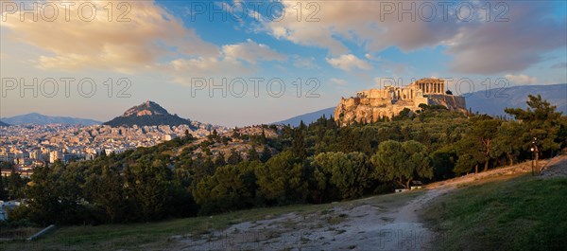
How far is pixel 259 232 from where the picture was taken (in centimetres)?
1833

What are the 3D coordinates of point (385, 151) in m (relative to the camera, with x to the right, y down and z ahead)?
(9.93, 2.50, 38.88)

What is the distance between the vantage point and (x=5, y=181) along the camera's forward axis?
64375mm

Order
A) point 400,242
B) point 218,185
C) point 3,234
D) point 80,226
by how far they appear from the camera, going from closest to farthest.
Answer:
1. point 400,242
2. point 3,234
3. point 80,226
4. point 218,185

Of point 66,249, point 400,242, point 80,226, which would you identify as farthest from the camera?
point 80,226

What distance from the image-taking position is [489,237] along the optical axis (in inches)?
424

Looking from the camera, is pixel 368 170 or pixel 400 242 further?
pixel 368 170

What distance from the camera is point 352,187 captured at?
36.2 metres

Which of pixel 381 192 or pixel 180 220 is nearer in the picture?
pixel 180 220

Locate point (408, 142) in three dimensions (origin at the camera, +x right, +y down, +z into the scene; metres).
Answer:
(12.67, 1.72, 40.22)

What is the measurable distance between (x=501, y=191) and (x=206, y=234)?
1351 cm

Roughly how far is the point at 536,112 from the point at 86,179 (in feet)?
206

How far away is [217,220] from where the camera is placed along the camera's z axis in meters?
25.0

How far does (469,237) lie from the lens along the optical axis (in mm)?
11195

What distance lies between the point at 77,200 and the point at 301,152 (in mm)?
30028

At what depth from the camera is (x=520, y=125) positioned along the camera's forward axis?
30766 millimetres

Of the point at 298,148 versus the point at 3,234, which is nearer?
the point at 3,234

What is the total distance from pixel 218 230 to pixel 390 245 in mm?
10214

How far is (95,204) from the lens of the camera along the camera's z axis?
30375 millimetres

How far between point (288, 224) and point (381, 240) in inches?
295

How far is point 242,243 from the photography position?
51.4 feet

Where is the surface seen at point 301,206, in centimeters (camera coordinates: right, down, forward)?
(137, 602, 2945)

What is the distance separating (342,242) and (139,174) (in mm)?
21549
